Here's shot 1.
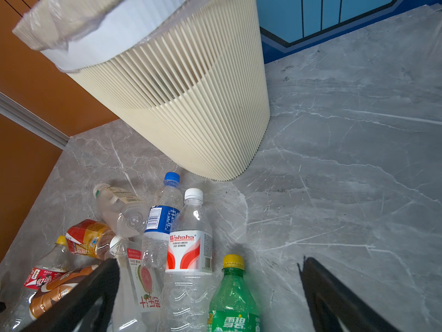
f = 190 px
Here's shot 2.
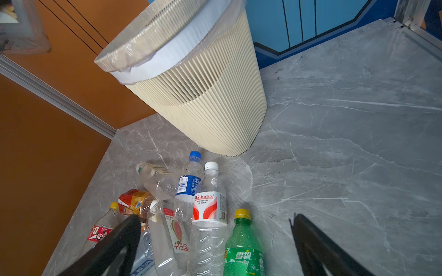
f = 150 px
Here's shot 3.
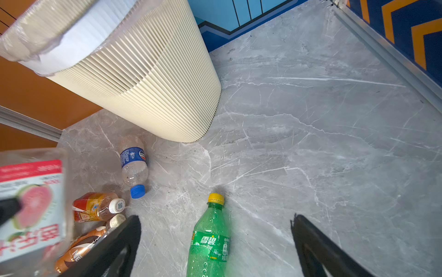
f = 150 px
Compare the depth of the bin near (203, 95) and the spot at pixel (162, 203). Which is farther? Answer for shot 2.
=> the spot at pixel (162, 203)
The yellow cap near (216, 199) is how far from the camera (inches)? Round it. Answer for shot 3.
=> 11 inches
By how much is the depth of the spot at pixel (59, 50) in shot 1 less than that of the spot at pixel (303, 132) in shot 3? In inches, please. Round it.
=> 5 inches
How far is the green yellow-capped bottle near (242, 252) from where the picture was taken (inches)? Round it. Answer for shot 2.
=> 9 inches
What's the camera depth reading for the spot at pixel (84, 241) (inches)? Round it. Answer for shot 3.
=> 13 inches
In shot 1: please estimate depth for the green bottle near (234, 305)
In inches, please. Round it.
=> 9 inches
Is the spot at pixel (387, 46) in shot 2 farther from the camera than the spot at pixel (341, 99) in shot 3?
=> yep
